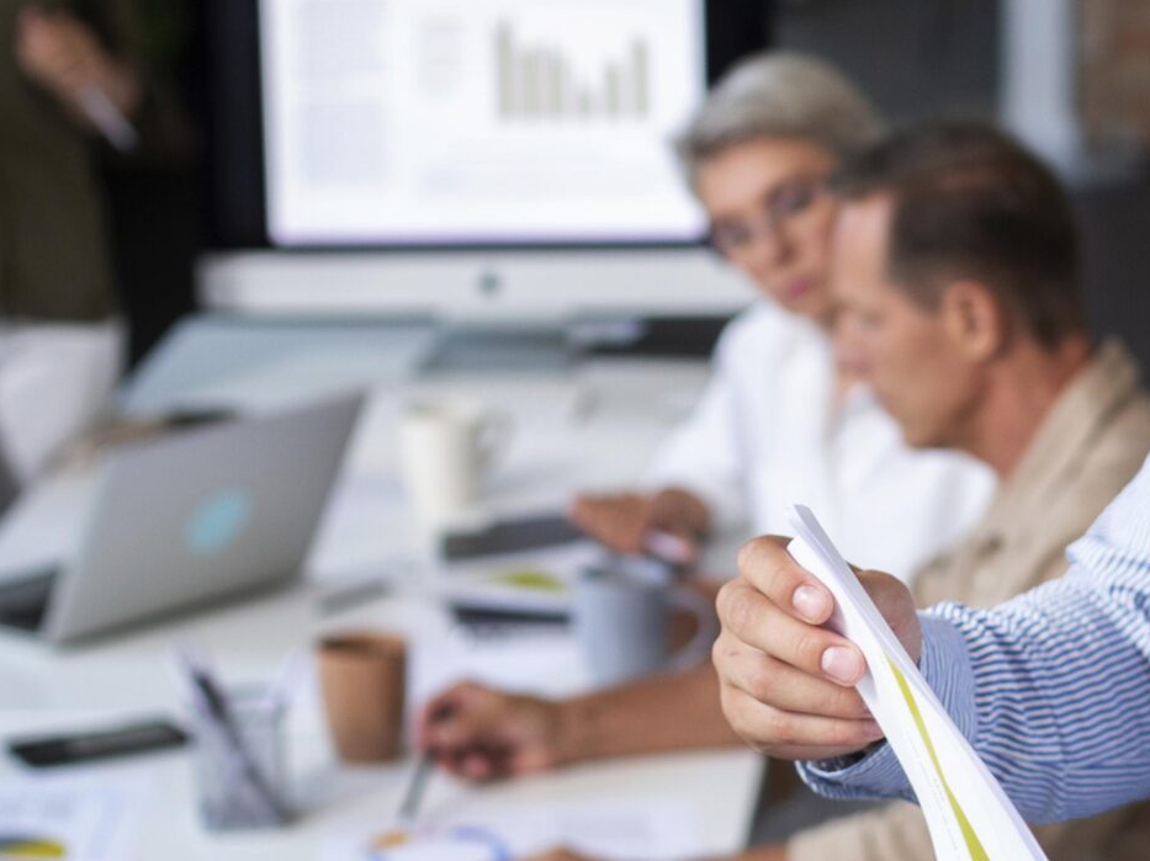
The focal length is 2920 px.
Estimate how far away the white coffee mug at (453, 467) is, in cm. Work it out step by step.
Endpoints: (436, 398), (436, 535)
Physical size: about 14.1 cm
Size in the image = 535 - 398 = 137 px
Distance from the camera = focal length * physical size / size in the image = 2920 * 14.1 / 137 = 300.5 cm
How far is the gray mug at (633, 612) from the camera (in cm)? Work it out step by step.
Endpoints: (572, 620), (712, 620)
Physical size: about 12.1 cm
Size in the image = 712 - 572 = 140 px
Distance from the camera = focal length * physical size / size in the image = 2920 * 12.1 / 140 = 252.4 cm
